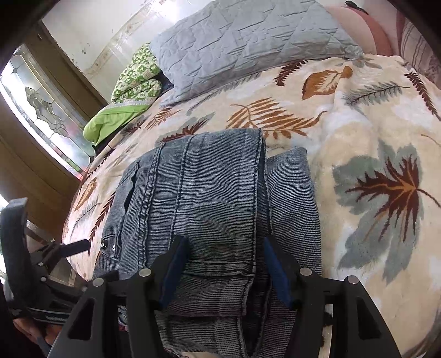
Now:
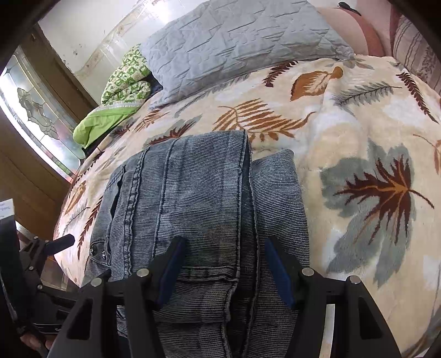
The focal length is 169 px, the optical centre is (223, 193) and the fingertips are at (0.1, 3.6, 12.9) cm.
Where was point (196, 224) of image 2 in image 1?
[212, 219]
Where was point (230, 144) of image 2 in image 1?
[246, 141]
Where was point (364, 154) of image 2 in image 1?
[374, 153]
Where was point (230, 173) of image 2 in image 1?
[246, 170]
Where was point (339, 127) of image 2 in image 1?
[351, 126]
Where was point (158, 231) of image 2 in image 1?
[174, 225]
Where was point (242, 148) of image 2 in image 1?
[258, 145]
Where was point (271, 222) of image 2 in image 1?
[285, 217]
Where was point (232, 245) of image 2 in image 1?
[248, 240]
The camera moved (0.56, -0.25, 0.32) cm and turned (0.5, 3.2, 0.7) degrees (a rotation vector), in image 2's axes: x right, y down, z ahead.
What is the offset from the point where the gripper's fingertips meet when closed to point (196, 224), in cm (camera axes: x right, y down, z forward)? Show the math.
Same point in image 1: (212, 219)
Lens distortion: small
Without the rotation = (212, 219) rotated by (-0.5, -3.2, -0.7) degrees = (203, 221)
Shift in x = 203 - 196 = 7 px, too small to triangulate
Depth by eye ≈ 12.5 cm
Right of the camera = (x - centre x) · depth / focal length = (196 - 223) · 12.5 / 169 = -2.0 cm
Down from the camera = (y - centre y) · depth / focal length = (224 - 193) · 12.5 / 169 = 2.3 cm
From the fingertips = (right, down, depth) - fingertips = (-2.0, 2.3, 12.5) - (0.1, 3.6, 12.9) = (-2.1, -1.3, -0.4) cm
If I closed now, would that point be between the fingertips? maybe
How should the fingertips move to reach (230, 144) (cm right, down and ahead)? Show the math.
Same point in image 1: (246, 141)
Lens distortion: small
Without the rotation = (246, 141) rotated by (-0.5, -3.2, -0.7) degrees = (236, 143)
Shift in x = 236 - 230 = 6 px, too small to triangulate
Depth by eye ≈ 14.5 cm
Right of the camera ≈ 0.6 cm
Down from the camera ≈ -4.4 cm
From the fingertips = (right, down, depth) - fingertips = (0.6, -4.4, 14.5) - (0.1, 3.6, 12.9) = (0.5, -8.0, 1.6) cm
If I closed now, would that point be between the fingertips? no
